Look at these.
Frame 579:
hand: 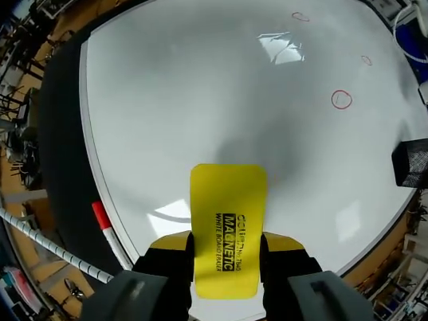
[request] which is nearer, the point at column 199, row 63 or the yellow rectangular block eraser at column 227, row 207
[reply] the yellow rectangular block eraser at column 227, row 207
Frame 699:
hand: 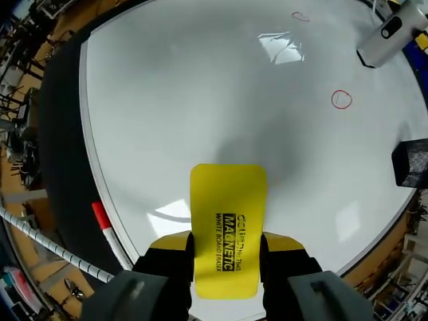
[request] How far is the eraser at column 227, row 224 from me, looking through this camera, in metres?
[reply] around 0.095 m
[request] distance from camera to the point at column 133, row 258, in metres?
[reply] around 0.177 m
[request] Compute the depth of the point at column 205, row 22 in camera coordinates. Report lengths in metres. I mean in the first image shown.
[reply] around 0.187 m
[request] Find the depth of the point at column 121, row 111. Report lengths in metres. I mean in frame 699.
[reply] around 0.183 m
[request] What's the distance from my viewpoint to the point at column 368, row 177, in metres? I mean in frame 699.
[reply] around 0.174 m
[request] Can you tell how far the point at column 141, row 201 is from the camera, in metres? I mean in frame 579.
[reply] around 0.179 m
